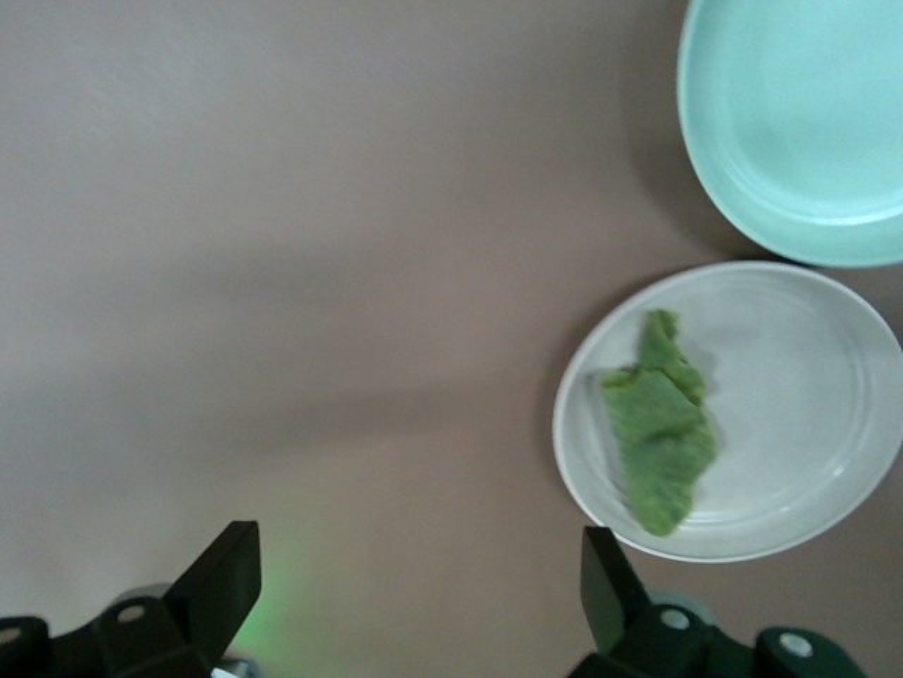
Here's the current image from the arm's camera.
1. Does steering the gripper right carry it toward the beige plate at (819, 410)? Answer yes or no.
Yes.
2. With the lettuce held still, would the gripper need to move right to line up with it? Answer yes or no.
Yes.
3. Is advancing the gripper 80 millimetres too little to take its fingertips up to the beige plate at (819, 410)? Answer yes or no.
Yes.
